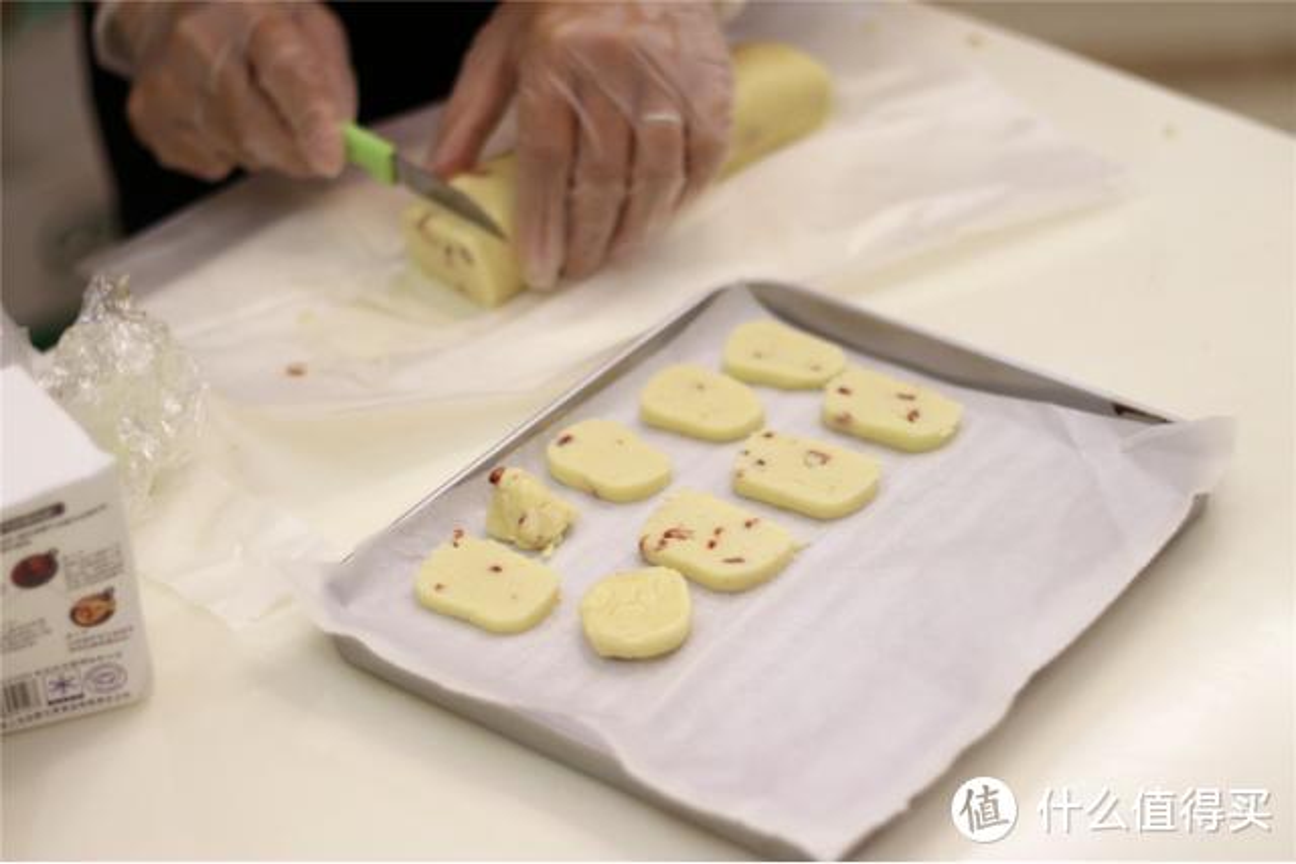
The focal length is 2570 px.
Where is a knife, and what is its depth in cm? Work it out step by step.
Location: (410, 177)
Opposite edges: (343, 132), (507, 237)
Size in the image = sqrt((507 - 343)^2 + (237 - 132)^2) = 195 px
Actual size ≈ 8.8 cm
Distance = focal length * actual size / size in the image = 2570 * 8.8 / 195 = 116.0 cm
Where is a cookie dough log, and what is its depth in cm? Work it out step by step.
Location: (756, 132)
Opposite edges: (416, 262), (825, 75)
Size in the image = sqrt((825 - 416)^2 + (262 - 75)^2) = 450 px
Actual size ≈ 21.0 cm
Distance = focal length * actual size / size in the image = 2570 * 21.0 / 450 = 119.9 cm
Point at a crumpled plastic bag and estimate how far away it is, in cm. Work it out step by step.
Location: (128, 387)
Opposite edges: (90, 284), (146, 506)
Size in the image = sqrt((146 - 90)^2 + (506 - 284)^2) = 229 px
Actual size ≈ 8.9 cm
Distance = focal length * actual size / size in the image = 2570 * 8.9 / 229 = 99.9 cm
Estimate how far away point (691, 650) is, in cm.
91.3
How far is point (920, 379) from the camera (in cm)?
104.6
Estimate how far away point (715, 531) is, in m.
0.953
